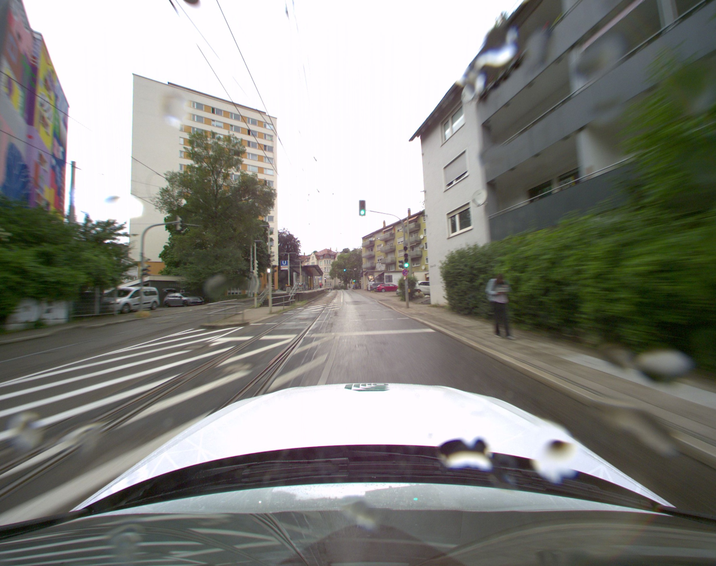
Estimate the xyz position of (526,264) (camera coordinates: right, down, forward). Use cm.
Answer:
(421, -42, 691)

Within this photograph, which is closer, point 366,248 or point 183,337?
point 183,337

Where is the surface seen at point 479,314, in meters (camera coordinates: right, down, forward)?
(4.52, 1.28, 10.40)

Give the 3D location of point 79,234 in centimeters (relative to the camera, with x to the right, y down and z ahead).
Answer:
(-1632, -267, 1541)

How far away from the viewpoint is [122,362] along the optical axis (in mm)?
5904

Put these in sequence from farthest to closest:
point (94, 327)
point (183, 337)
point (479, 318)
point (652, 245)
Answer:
1. point (94, 327)
2. point (479, 318)
3. point (183, 337)
4. point (652, 245)

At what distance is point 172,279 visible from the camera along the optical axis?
29.5m

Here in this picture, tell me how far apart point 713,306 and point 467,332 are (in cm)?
429

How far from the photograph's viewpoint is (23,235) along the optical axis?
12.7 metres

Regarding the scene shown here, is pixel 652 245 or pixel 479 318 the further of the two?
pixel 479 318

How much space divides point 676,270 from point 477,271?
20.3 ft

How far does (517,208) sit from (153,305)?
968 inches

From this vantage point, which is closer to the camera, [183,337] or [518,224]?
[183,337]

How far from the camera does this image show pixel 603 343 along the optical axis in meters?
5.43

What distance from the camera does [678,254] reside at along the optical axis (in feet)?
12.6

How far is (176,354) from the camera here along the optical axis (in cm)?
634

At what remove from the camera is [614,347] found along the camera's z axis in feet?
16.8

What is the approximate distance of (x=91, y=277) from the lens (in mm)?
14292

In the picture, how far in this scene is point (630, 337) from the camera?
498 cm

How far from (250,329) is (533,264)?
30.2ft

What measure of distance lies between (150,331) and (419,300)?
15.6 metres

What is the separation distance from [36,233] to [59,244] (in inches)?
39.0

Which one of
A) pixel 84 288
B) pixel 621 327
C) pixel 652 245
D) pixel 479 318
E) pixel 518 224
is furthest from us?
pixel 84 288
